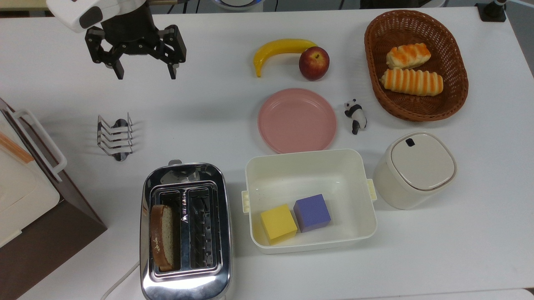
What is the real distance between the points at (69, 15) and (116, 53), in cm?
13.6
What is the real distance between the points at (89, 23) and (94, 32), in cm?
10.6
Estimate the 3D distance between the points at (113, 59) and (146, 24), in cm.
10.9
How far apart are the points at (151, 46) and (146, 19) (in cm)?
5.7
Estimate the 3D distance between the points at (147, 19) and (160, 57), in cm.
7.4
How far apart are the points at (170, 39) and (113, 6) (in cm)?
10.9
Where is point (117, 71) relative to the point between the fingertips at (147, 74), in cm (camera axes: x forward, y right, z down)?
-2.4, -4.4, 0.0
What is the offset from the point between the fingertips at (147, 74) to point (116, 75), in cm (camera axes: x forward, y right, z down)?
-1.7, -4.9, 0.4
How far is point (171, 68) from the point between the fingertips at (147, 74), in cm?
5.8
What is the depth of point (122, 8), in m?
0.50
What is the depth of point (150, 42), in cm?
58.9
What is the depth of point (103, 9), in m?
0.48
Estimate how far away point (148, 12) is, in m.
0.55
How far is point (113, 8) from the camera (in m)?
0.49
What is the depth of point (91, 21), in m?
0.48
